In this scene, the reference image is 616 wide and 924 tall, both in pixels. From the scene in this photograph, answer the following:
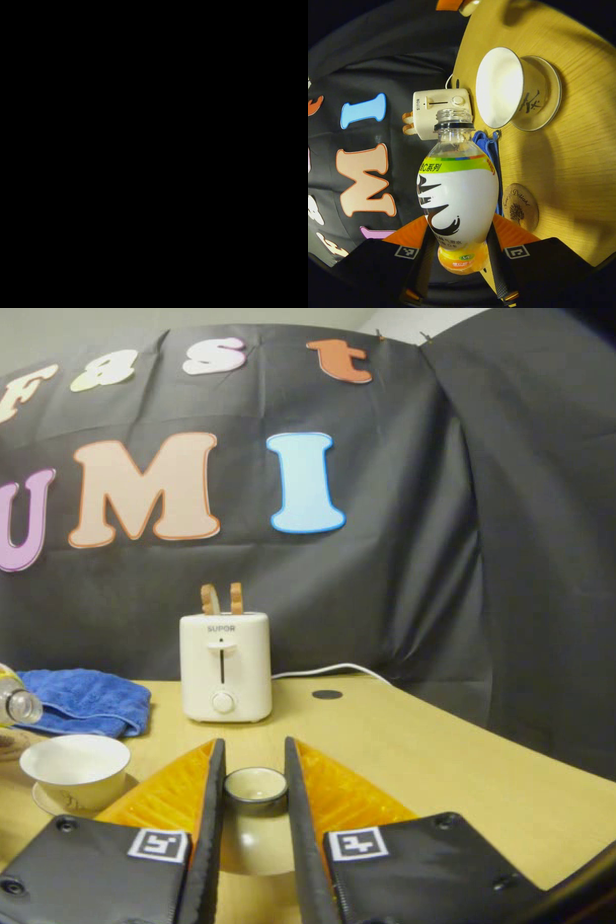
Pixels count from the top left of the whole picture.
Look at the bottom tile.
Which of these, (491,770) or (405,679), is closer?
(491,770)

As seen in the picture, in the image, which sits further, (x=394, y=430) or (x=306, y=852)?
(x=394, y=430)

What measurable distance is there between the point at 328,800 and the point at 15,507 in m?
1.069

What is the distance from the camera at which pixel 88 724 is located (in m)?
0.319

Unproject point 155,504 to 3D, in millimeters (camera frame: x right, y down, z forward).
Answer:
(-355, -306, 670)

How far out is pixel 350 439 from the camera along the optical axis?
74.6 cm

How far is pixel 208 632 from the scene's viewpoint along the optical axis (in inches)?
16.86

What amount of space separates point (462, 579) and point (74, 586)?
981mm

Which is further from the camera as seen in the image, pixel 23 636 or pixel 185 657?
pixel 23 636

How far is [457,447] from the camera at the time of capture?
0.760m

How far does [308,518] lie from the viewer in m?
0.735

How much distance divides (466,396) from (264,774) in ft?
3.662

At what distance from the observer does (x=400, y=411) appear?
2.485 ft

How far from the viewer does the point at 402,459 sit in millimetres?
741

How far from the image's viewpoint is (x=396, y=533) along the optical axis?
0.746 meters

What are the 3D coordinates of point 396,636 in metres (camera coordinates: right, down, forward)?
(0.215, 0.057, 0.764)

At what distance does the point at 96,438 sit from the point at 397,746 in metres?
1.017
